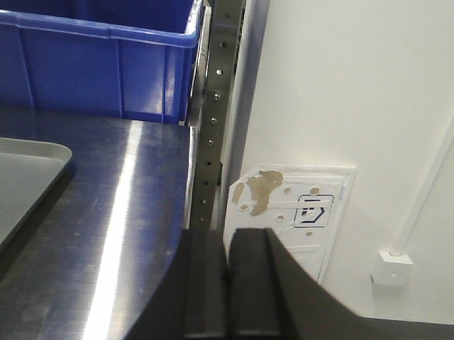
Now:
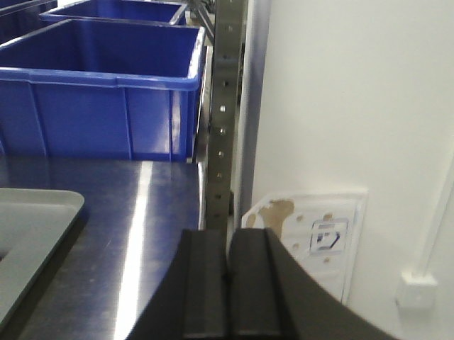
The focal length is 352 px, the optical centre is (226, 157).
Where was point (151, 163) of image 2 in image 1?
[142, 122]
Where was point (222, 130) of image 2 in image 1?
[217, 95]
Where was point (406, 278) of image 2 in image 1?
[384, 256]
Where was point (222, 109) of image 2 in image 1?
[218, 72]
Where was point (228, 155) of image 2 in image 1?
[222, 121]
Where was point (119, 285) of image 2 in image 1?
[104, 240]
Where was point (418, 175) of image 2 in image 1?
[407, 156]
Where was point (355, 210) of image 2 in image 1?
[341, 185]
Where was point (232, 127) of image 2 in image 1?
[227, 94]
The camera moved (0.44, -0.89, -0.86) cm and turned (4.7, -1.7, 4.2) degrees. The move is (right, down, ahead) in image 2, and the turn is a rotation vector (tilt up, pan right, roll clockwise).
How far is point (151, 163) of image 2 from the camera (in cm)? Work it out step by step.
Match in image 1: (142, 122)
Lens distortion: small
Without the rotation = (142, 122) rotated by (-4.7, 1.7, -4.2) degrees = (152, 157)
Parallax in y = 157 − 163 = -6 px, too small to triangulate
Estimated depth ≈ 57.9 cm
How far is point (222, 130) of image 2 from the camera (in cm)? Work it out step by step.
Match in image 1: (217, 95)
Lens distortion: small
Without the rotation = (217, 95) rotated by (-4.7, 1.7, -4.2) degrees = (224, 125)
Parallax in y = 125 − 130 = -5 px, too small to triangulate
Estimated depth ≈ 71.6 cm
